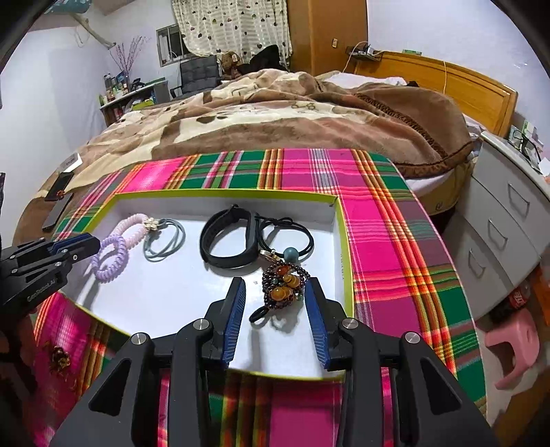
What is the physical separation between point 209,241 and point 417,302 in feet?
0.62

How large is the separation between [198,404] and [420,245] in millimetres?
221

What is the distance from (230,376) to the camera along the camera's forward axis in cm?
11.4

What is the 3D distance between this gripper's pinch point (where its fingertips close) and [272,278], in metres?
0.01

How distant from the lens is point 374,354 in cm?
5.9

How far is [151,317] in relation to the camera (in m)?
0.14

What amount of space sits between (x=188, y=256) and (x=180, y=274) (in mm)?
20

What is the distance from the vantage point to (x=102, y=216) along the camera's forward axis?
0.676ft

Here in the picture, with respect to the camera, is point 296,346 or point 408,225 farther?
point 408,225

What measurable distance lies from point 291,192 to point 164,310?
0.500 ft

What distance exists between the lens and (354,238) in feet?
0.63

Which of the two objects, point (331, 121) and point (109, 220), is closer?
point (109, 220)

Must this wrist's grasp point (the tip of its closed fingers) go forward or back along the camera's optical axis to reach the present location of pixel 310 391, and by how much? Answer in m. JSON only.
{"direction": "back", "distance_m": 0.025}

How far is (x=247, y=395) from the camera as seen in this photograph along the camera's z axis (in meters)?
0.10

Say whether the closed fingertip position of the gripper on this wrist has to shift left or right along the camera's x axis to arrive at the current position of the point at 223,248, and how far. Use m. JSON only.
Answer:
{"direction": "left", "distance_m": 0.047}

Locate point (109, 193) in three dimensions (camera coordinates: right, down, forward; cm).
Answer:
(-29.5, -6.7, 29.3)

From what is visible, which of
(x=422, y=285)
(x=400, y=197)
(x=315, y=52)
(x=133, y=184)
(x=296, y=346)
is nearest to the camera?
(x=296, y=346)

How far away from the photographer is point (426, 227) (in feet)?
0.64

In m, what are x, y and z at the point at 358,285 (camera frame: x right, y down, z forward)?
(0.068, 0.044, 0.157)

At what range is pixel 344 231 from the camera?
0.16 metres

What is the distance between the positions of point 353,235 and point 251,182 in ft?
0.47

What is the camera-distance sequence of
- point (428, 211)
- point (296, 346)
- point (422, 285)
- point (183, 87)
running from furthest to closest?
point (183, 87), point (428, 211), point (422, 285), point (296, 346)

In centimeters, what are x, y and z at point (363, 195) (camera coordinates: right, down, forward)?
(10.8, -4.3, 23.8)

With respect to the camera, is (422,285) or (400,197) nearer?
(422,285)

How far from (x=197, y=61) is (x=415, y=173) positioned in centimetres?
244.2

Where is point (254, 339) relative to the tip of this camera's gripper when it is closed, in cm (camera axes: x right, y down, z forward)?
(-1.4, 3.8, 0.3)

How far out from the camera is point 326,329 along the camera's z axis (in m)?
0.08
